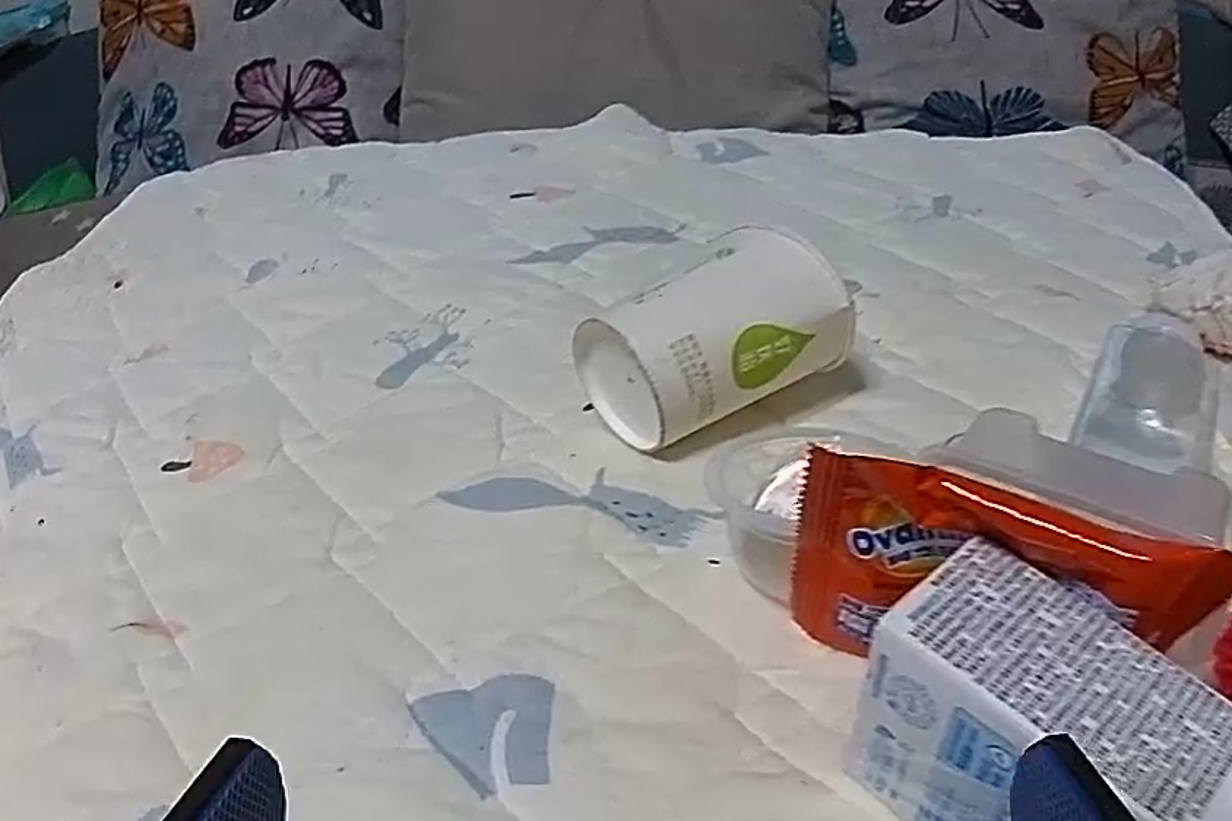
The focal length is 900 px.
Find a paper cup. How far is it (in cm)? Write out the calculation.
Location: (759, 319)
Edges: (584, 392), (836, 273)
Span in pixels = sqrt((836 - 584)^2 + (392 - 273)^2) = 279 px
Actual span ≈ 10.5 cm
Distance from the camera = focal length * actual span / span in pixels = 900 * 10.5 / 279 = 33.9 cm
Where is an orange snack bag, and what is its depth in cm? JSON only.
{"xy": [880, 523], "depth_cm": 21.6}
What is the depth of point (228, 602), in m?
0.287
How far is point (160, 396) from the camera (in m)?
0.384
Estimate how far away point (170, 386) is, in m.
0.388
